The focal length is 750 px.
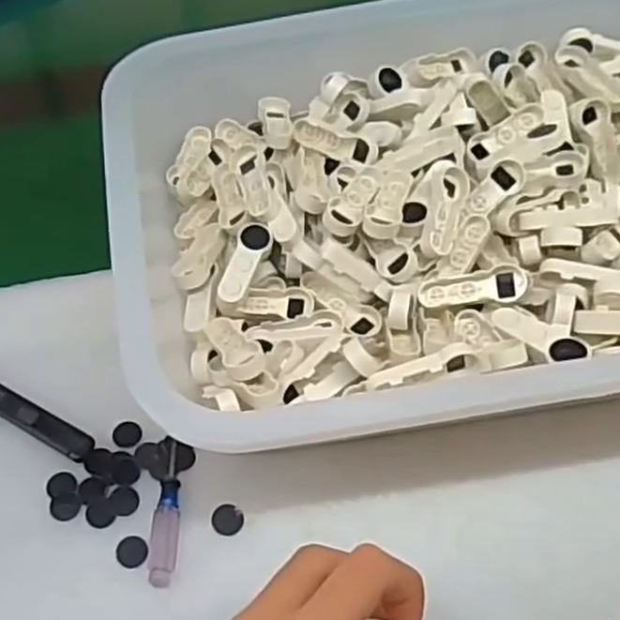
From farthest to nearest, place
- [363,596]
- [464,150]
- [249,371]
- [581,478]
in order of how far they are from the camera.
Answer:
[464,150] > [581,478] > [249,371] > [363,596]

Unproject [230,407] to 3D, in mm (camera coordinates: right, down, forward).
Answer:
(-36, 43, 326)

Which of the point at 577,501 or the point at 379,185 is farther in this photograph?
the point at 379,185

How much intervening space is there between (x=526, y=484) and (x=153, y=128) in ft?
0.907

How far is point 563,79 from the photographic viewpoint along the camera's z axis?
0.466 m

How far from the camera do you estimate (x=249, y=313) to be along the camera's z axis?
39.1 centimetres

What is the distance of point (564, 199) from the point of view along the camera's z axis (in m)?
0.427

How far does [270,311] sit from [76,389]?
11.4 cm

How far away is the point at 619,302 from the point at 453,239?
83 mm

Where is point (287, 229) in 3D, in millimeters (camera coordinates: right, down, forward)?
(-14, -42, 395)

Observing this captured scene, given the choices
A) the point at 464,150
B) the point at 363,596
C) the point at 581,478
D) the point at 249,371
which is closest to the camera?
the point at 363,596

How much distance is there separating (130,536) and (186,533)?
0.028 metres

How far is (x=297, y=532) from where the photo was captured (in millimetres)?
354

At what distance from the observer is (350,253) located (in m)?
0.387

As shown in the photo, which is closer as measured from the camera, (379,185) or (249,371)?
(249,371)

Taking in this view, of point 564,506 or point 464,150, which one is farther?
point 464,150

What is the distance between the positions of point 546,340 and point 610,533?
0.096 m

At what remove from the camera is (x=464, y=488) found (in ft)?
1.227

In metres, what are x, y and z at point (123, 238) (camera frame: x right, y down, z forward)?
(-0.089, -0.033, 0.346)

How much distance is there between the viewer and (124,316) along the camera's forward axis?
324 mm

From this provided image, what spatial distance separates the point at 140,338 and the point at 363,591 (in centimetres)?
14.2

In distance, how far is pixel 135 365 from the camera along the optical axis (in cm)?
31.0

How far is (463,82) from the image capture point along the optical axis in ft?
1.449
